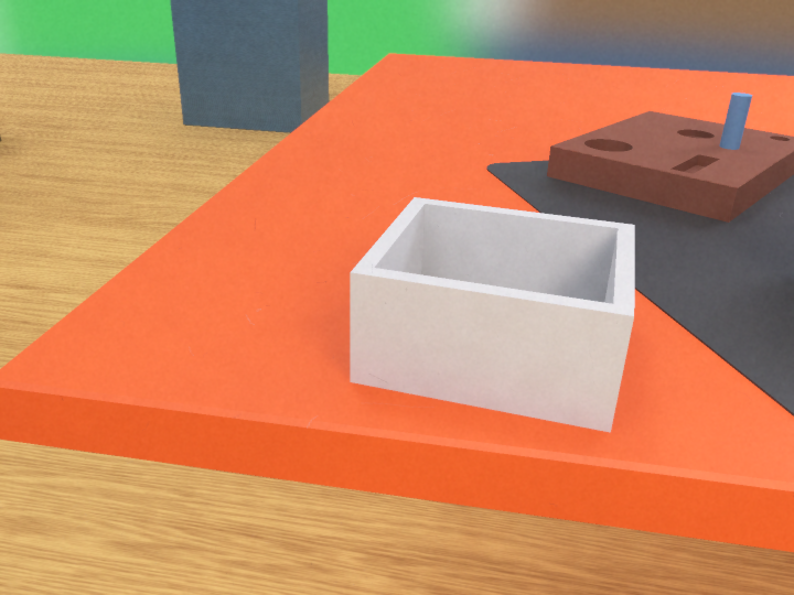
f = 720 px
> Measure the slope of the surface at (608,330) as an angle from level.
90°
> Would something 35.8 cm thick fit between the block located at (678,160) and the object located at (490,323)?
no
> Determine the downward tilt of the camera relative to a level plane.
27°
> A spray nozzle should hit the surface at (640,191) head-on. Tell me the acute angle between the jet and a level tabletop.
0°
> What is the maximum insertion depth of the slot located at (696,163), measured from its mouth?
0.7 cm
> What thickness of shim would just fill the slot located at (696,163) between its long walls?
1.4 cm
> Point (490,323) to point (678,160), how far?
29.7 cm
